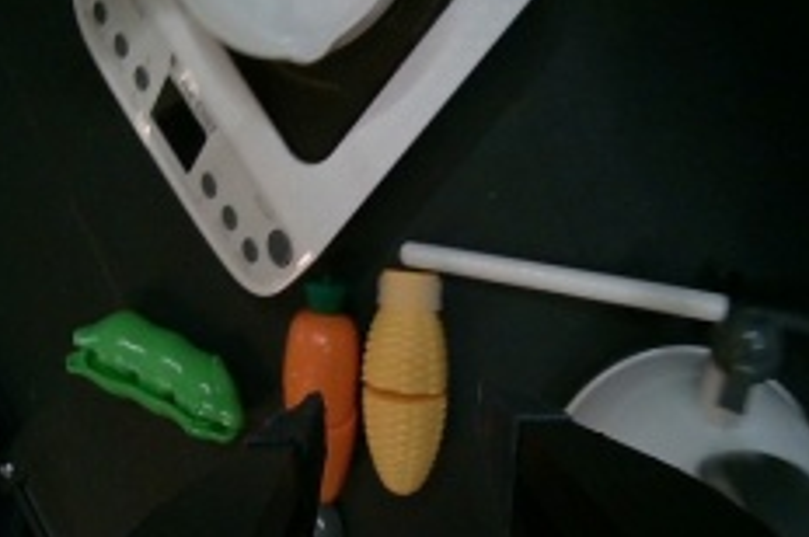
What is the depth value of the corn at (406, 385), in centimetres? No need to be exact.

25 centimetres

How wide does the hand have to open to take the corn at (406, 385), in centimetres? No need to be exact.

4 centimetres

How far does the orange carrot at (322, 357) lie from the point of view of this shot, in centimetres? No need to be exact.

26 centimetres

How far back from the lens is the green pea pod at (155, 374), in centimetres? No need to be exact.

29 centimetres

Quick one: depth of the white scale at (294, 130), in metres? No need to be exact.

0.27 metres

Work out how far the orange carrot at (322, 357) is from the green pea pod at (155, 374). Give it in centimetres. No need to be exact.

10 centimetres

